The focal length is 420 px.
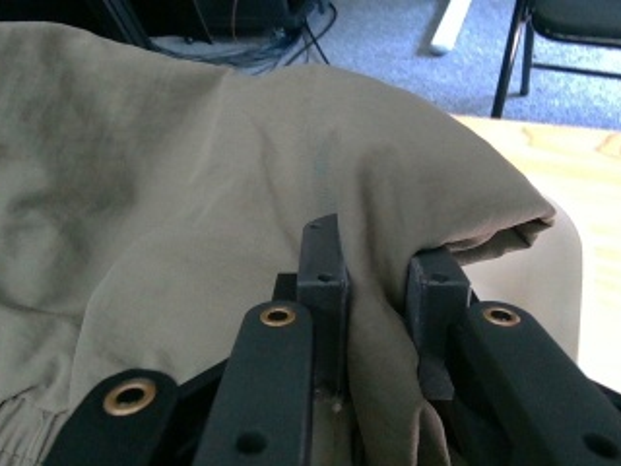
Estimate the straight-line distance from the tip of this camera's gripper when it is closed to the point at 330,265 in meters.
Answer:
0.03

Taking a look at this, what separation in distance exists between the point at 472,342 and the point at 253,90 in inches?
4.69

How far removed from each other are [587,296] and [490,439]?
11.0cm

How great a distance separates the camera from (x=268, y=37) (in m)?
1.64

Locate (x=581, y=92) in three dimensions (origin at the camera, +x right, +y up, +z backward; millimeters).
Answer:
(763, 396, -1155)

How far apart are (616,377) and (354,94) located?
20.3cm

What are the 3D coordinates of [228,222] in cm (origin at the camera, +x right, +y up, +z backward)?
(-2.6, 0.3, -13.3)

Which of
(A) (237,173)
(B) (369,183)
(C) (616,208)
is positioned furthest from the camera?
(C) (616,208)

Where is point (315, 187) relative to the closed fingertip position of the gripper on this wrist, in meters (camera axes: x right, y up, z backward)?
(-0.011, 0.019, -0.008)

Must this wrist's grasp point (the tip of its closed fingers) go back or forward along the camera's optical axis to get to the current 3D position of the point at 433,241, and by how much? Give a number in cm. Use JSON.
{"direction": "back", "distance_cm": 2.9}

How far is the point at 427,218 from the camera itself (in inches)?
3.34

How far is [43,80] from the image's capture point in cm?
14.4

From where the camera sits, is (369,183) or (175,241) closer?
(369,183)

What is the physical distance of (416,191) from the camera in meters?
0.09

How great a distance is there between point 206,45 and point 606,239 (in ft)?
5.48

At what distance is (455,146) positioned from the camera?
9.1 centimetres

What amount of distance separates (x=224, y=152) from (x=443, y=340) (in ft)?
0.34

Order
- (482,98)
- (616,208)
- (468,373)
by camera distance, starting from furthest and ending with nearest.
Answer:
(482,98) > (616,208) > (468,373)

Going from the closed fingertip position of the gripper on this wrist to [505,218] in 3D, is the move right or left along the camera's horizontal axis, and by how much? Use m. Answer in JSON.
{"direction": "right", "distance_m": 0.026}

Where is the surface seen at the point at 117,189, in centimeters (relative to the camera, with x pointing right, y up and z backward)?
(-7.1, 1.6, -15.7)

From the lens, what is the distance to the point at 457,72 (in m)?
1.32

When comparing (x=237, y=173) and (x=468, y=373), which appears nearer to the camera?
(x=468, y=373)

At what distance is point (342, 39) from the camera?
1571 mm

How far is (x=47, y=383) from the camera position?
111 millimetres

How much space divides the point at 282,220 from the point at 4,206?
0.296ft

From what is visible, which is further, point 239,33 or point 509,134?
point 239,33

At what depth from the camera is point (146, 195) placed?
16.0cm
